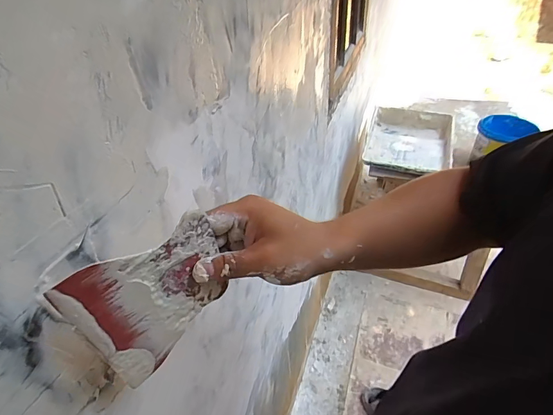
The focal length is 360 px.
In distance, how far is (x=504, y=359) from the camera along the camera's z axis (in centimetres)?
32.9

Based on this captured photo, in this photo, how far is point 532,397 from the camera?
31.4 centimetres

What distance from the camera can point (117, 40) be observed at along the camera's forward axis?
0.238 metres

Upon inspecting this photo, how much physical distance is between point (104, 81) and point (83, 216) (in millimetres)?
90

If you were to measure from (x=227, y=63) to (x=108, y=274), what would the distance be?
0.273m

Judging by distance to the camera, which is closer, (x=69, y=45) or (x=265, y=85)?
(x=69, y=45)

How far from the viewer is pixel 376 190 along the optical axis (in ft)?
6.621

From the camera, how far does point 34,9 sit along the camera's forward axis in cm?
18.1

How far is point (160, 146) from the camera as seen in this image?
0.997 feet

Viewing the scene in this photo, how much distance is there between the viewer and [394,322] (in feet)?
4.664

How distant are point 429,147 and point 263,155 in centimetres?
99.2

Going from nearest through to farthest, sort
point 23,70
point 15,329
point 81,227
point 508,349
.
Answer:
point 23,70
point 15,329
point 81,227
point 508,349

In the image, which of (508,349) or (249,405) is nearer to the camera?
(508,349)

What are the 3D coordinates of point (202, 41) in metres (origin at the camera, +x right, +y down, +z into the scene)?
(-0.070, -0.157, 0.340)

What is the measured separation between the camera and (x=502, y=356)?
330 millimetres

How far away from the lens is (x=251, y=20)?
43.4 centimetres

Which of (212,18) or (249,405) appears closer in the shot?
(212,18)

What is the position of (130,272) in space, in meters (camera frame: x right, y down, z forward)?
(-0.090, 0.040, 0.218)

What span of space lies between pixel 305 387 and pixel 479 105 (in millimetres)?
1353

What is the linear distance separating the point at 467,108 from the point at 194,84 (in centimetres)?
157.9

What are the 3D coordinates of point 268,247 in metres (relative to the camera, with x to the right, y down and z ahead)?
(-0.007, 0.029, 0.260)

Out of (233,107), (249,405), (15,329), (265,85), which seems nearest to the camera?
(15,329)

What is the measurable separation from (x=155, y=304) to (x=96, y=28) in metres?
0.182
